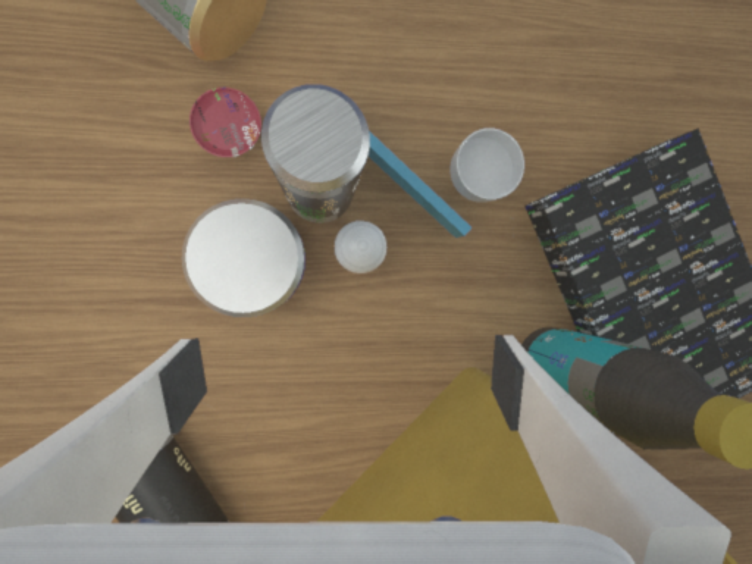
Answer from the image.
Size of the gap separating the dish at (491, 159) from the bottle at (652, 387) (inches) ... 4.6
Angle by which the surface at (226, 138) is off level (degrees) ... 0
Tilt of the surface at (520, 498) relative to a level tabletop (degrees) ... 90
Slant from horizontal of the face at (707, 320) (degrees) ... 0
